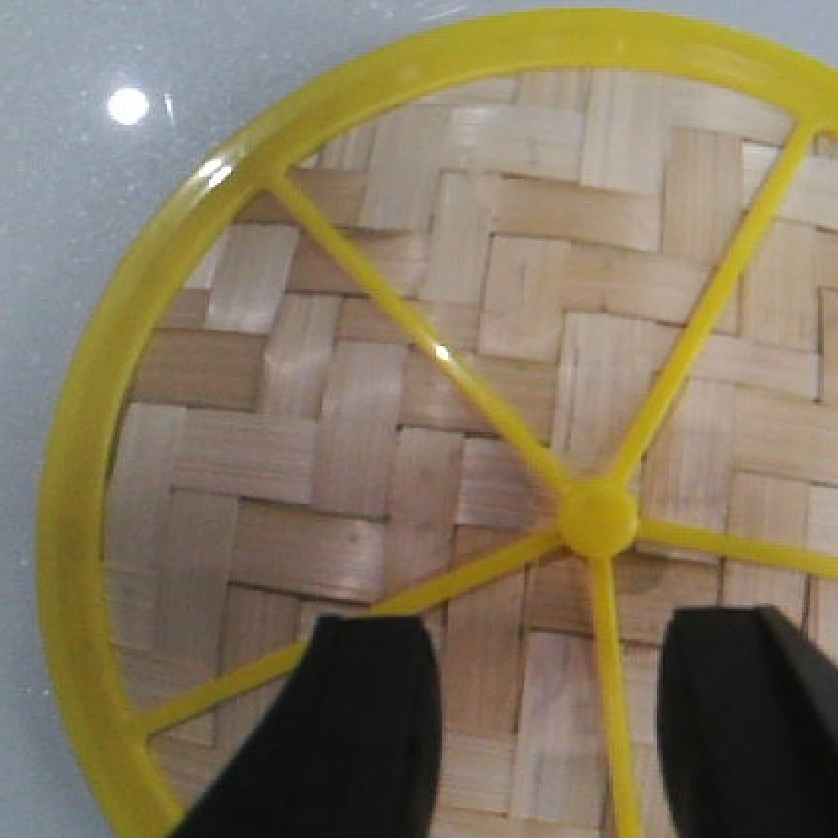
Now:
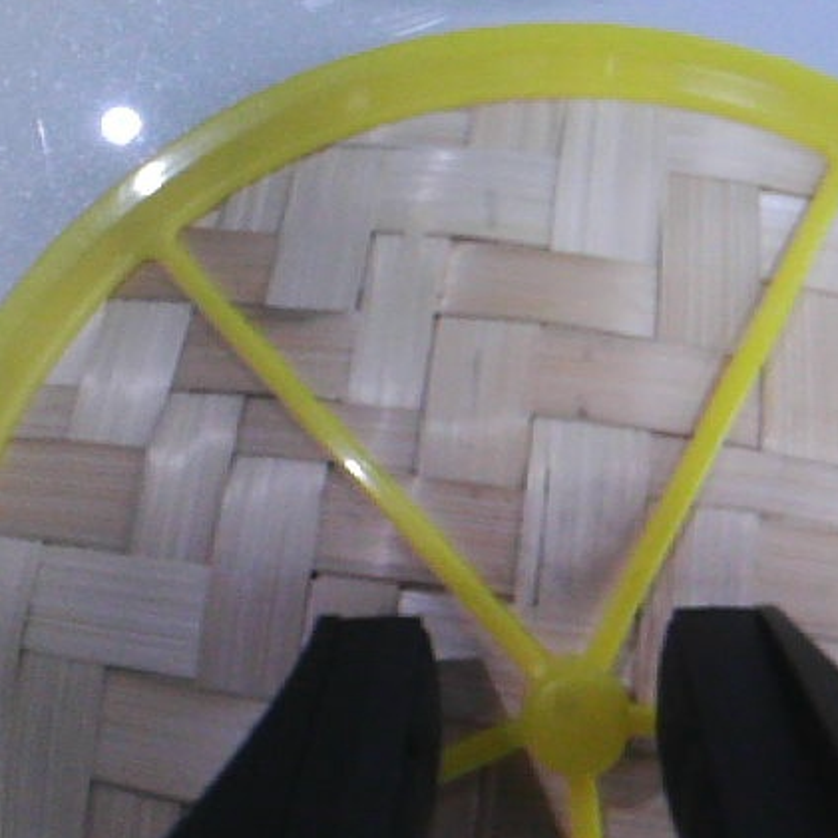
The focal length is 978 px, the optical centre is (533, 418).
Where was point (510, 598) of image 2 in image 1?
[548, 444]
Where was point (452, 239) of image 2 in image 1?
[503, 177]
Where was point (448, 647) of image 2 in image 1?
[501, 480]
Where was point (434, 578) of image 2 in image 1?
[491, 429]
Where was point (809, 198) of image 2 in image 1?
[781, 147]
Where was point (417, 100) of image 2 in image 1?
[472, 68]
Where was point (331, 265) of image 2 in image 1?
[407, 196]
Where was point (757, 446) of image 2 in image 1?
[736, 335]
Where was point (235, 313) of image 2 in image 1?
[334, 233]
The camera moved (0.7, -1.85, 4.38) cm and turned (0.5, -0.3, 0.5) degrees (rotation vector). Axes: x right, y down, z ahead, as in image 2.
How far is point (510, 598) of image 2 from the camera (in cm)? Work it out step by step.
In image 1: (548, 444)
Lens distortion: small
Corrected for the turn = (548, 444) rotated by (-0.5, 0.3, -0.5) degrees = (553, 452)
Disparity in y = 452 − 598 = -146 px
Pixels from centre = 452 − 418 = 34 px
Depth = (focal length × move down − pixels from centre × move ahead) / disparity = (978 × (-1.85) − 34 × 4.38) / (-146) = (-1809.3 − 148.92) / (-146) = -1958.22 / (-146) = 13.4 cm
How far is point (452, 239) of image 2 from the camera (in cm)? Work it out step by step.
In image 1: (503, 177)
Lens distortion: small
Corrected for the turn = (503, 177) rotated by (-0.5, 0.3, -0.5) degrees = (506, 186)
Disparity in x = 506 − 452 = 54 px
Pixels from centre = 506 − 533 = -27 px
Depth = (focal length × move right − pixels from centre × move ahead) / disparity = (978 × 0.7 − (-27) × 4.38) / 54 = (684.6 − (-118.26)) / 54 = 802.86 / 54 = 14.9 cm
